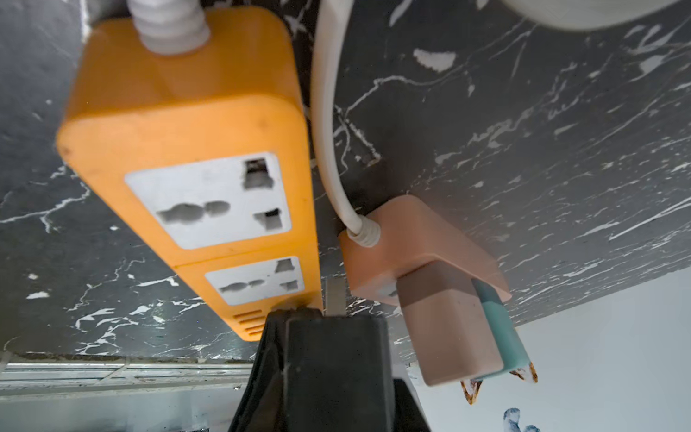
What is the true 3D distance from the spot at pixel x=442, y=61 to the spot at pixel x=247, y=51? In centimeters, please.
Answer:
Somewhere around 6.3 centimeters.
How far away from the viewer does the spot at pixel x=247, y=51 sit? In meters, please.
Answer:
I'd estimate 0.067 meters.
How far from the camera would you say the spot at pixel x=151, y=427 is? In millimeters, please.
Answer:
About 580 millimeters from the camera.
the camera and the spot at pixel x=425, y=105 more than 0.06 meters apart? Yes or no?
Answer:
yes
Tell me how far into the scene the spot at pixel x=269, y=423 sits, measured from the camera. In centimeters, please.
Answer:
Maybe 7.3 centimeters.
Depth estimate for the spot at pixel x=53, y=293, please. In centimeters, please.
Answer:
The spot at pixel x=53, y=293 sits about 15.5 centimeters away.
